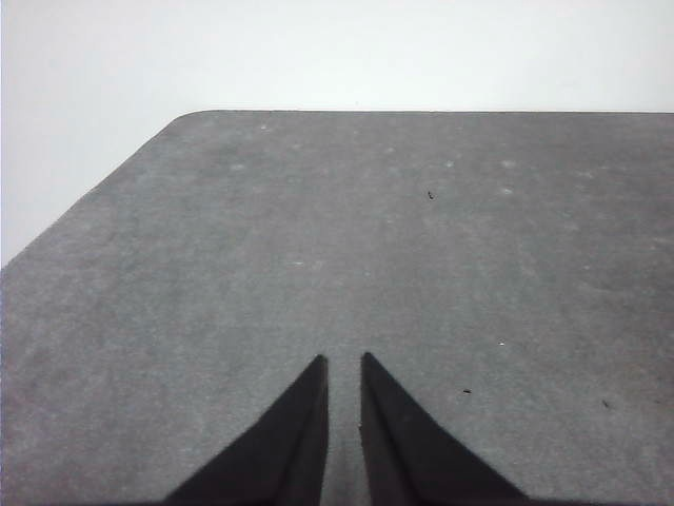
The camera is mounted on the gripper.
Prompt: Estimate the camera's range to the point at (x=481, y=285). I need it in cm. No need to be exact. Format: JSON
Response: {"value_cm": 35}

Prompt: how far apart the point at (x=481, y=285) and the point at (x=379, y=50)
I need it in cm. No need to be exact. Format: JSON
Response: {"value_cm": 43}

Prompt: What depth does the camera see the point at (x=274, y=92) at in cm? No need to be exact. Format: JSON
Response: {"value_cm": 69}

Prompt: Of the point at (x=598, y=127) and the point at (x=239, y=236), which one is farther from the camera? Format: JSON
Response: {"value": "point at (x=598, y=127)"}

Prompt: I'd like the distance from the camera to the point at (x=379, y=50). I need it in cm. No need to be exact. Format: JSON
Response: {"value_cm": 65}

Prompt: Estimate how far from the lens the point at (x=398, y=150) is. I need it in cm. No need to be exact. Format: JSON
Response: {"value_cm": 57}

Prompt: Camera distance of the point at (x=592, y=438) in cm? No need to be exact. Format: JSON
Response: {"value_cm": 24}

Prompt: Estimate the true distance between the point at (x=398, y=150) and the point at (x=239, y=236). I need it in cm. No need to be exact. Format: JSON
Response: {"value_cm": 25}

